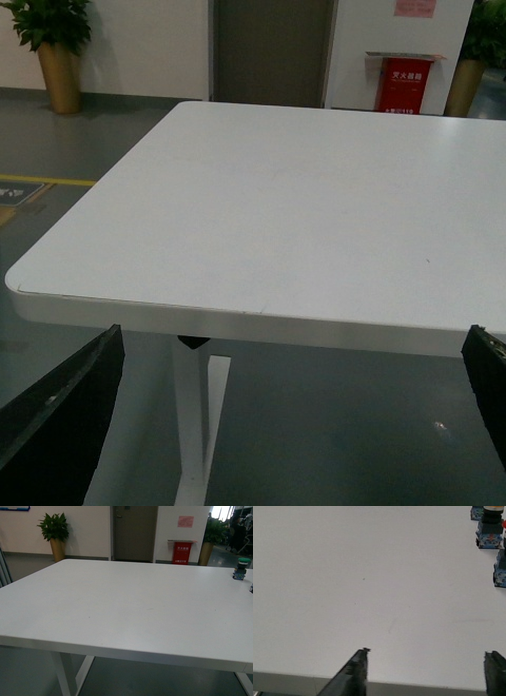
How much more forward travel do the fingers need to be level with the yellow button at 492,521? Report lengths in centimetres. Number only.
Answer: 36.6
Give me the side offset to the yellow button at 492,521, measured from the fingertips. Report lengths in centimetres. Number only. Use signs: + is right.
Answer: 13.5
